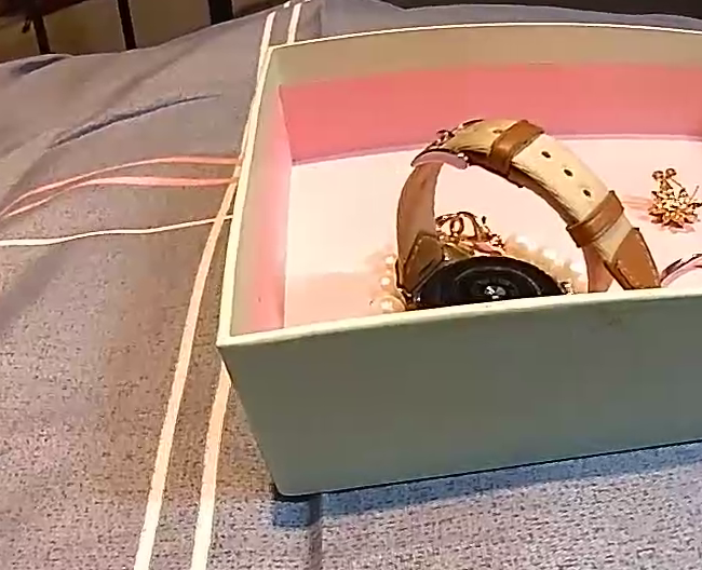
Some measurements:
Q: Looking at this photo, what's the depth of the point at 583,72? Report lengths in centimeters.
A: 22.9 centimeters
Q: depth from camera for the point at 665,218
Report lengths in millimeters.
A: 202 millimeters
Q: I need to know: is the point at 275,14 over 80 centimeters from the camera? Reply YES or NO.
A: NO
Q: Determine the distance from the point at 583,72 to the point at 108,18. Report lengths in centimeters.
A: 119.0 centimeters
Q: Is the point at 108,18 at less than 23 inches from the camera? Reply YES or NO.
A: NO
